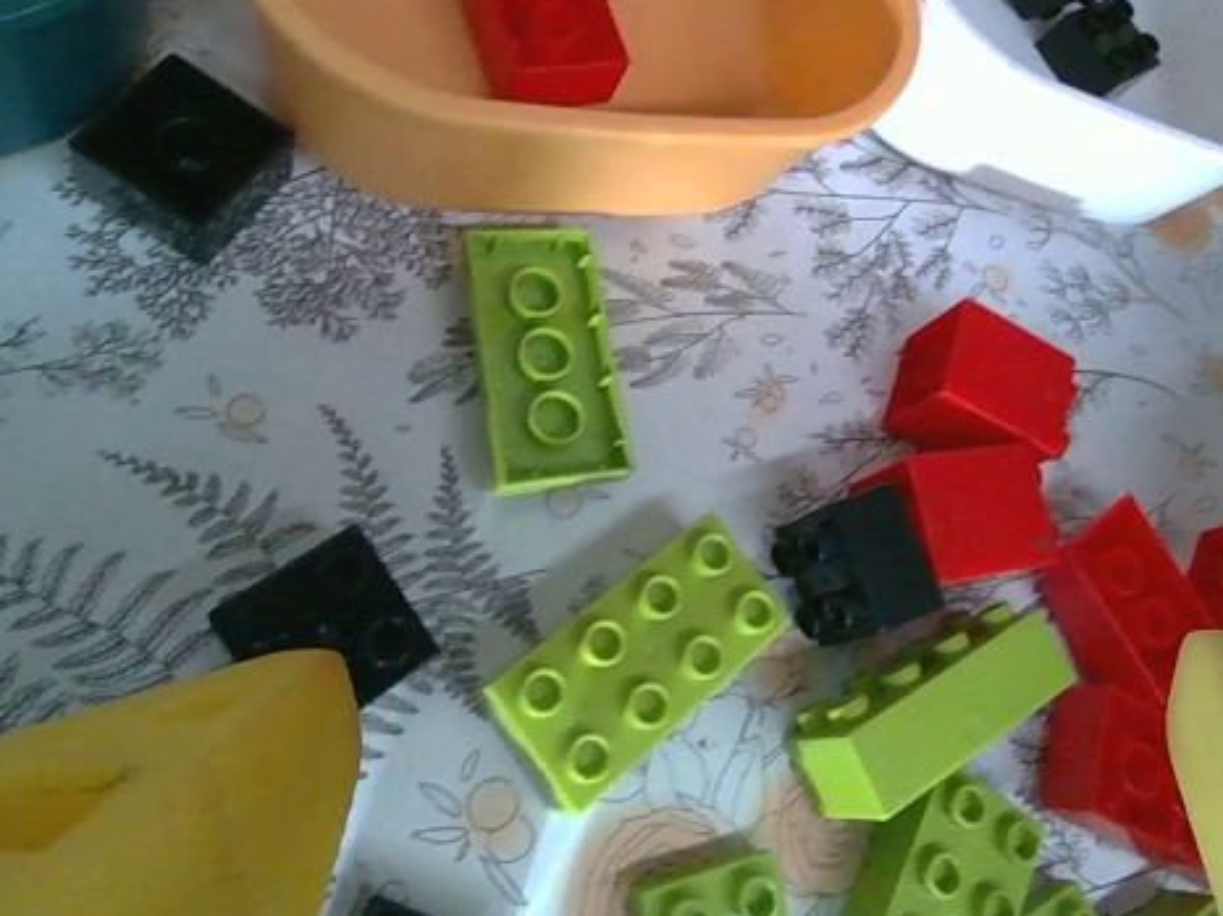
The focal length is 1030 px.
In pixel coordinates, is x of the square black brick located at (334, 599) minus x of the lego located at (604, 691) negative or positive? Negative.
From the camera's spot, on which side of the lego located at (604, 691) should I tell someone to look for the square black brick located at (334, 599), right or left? Left.
